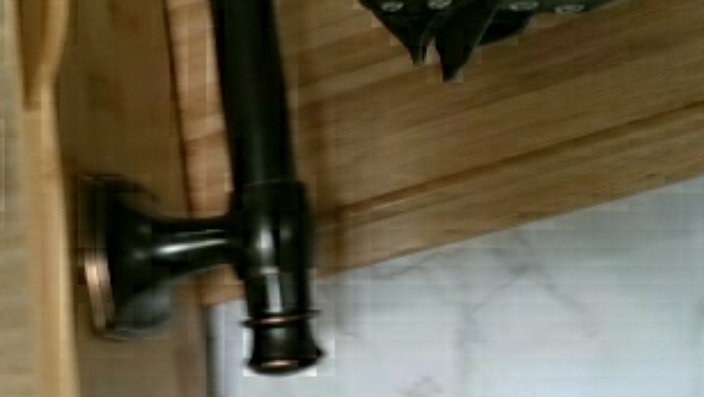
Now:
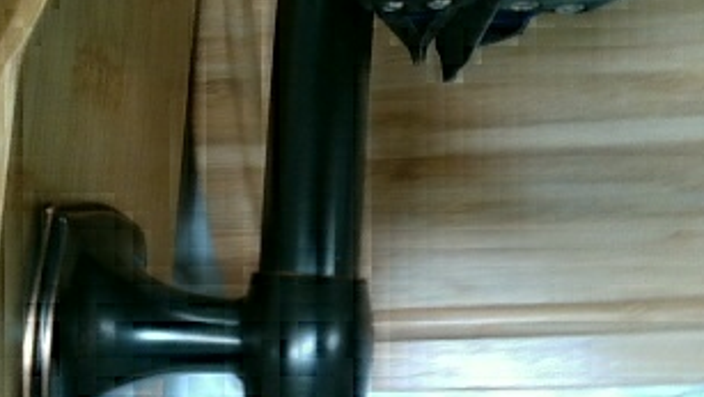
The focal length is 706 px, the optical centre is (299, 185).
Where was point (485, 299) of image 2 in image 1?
hidden
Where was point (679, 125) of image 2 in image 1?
[362, 74]
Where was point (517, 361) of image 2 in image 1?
hidden
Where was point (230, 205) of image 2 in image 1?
hidden
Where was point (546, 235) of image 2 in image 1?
hidden
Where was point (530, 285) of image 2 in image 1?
hidden
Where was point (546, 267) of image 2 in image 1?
hidden
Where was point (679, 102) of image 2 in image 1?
[359, 58]
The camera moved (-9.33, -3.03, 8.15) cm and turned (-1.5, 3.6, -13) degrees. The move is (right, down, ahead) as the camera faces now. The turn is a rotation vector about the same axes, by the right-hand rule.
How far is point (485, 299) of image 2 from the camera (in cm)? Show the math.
Same point in image 1: hidden, so can't triangulate
Depth by eye ≈ 21.1 cm
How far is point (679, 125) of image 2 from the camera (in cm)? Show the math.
Same point in image 1: (362, 74)
Lens distortion: small
Without the rotation = (362, 74) rotated by (1.5, -3.6, 13) degrees = (343, 68)
Disparity in x = 343 - 679 = -336 px
Pixels from centre = 343 - 299 = 44 px
Depth = (focal length × move right - pixels from centre × move ahead) / disparity = (706 × (-9.33) - 44 × 8.15) / (-336) = (-6586.98 - 358.6) / (-336) = -6945.58 / (-336) = 20.7 cm
